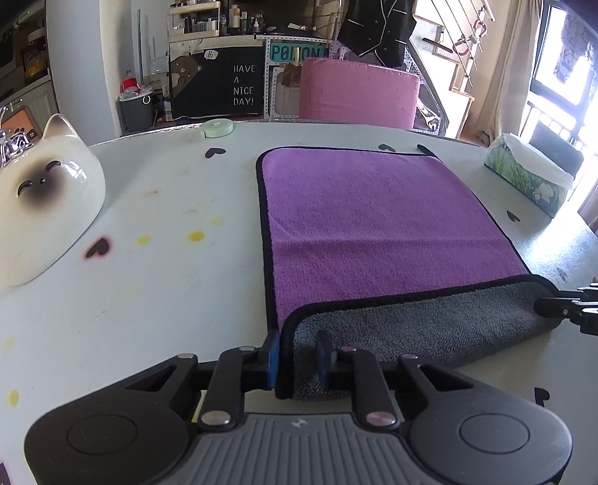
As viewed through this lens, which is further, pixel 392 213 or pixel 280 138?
pixel 280 138

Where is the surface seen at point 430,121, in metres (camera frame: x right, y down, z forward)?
(1.050, -1.193, 1.790)

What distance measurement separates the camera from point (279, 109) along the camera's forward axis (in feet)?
5.21

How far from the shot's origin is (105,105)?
1.24 meters

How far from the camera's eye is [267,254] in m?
0.22

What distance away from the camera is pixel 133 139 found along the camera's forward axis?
0.37 metres

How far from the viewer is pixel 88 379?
0.14 metres

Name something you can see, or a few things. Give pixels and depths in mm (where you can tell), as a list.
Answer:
- purple towel (373, 223): 260 mm
- grey band (411, 328)
- white table (149, 280): 200 mm
- pink chair (358, 93): 1341 mm

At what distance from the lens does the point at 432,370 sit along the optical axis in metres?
0.08

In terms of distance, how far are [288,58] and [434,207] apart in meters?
1.59

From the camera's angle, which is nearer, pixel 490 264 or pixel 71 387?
pixel 71 387

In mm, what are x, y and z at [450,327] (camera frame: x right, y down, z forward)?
(108, 39, 174)

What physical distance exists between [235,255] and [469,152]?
0.52m

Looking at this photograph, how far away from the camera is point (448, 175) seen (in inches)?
13.94

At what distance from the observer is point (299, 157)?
1.086 feet

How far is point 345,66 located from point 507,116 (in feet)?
6.21

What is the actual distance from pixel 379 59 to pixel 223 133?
1.59m

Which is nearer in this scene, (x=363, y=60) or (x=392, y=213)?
(x=392, y=213)
